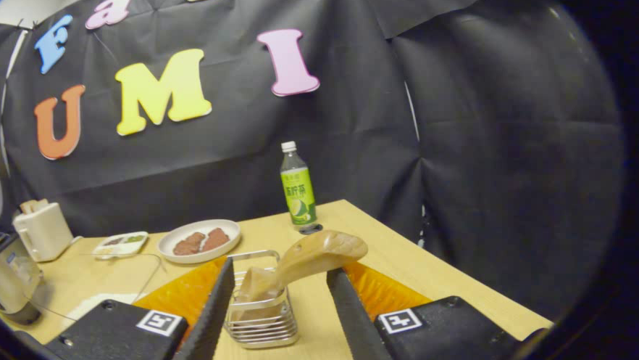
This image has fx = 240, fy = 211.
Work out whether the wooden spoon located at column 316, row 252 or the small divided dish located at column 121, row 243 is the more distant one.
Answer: small divided dish
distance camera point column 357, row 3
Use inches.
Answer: 29.1
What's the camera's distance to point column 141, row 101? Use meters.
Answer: 0.582
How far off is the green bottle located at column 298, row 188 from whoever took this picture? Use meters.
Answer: 0.494
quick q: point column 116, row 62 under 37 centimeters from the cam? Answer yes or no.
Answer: No.
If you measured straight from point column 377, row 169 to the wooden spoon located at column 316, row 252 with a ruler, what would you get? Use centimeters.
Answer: 76.8
